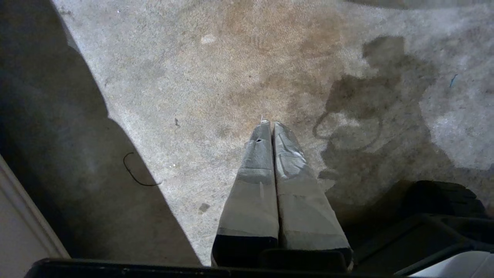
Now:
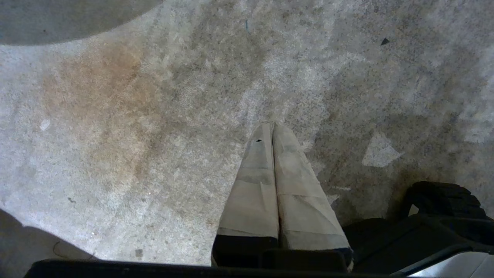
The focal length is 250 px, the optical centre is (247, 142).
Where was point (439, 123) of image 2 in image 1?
out of view
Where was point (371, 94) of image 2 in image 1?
[447, 153]
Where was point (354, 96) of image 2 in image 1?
[431, 150]
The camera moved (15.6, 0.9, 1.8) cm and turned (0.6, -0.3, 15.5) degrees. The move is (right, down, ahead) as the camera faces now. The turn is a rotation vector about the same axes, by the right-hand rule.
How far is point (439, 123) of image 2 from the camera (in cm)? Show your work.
In image 1: out of view, so can't triangulate
Estimated depth ≈ 47.6 cm
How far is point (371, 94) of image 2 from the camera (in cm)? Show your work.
In image 1: (447, 153)
Lens distortion: small
With the camera's turn undone = (447, 153) rotated by (-0.6, 0.3, -15.5) degrees = (445, 101)
Disparity in x = 445 − 371 = 74 px
Pixels from centre = 445 − 247 = 198 px
Depth = (focal length × move right − pixels from centre × move ahead) / disparity = (250 × 15.6 − 198 × 1.8) / 74 = (3900 − 356.4) / 74 = 3543.6 / 74 = 47.9 cm
